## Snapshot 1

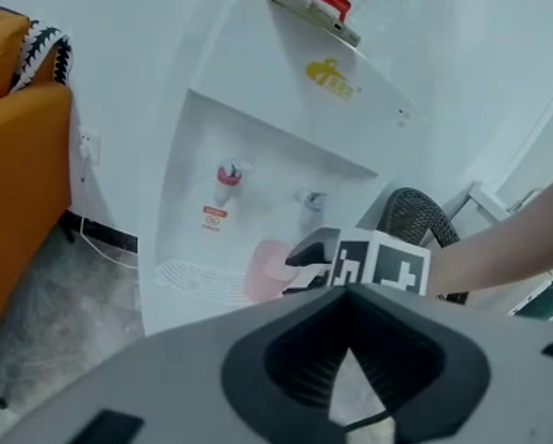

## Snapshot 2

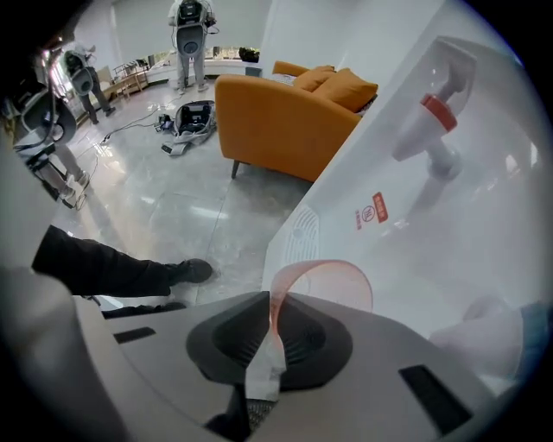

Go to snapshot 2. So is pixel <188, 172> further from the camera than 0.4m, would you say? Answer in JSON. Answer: {"value": true}
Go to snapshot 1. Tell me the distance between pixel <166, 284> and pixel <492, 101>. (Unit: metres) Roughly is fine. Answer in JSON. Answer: {"value_m": 1.05}
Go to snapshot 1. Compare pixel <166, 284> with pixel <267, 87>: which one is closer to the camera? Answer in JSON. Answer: {"value": "pixel <267, 87>"}
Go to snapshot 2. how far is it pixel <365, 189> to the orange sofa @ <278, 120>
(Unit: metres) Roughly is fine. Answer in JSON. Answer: {"value_m": 0.47}
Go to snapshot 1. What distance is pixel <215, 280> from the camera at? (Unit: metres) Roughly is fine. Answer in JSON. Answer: {"value_m": 0.41}
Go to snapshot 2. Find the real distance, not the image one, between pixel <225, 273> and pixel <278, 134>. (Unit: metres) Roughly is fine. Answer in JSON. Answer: {"value_m": 0.67}
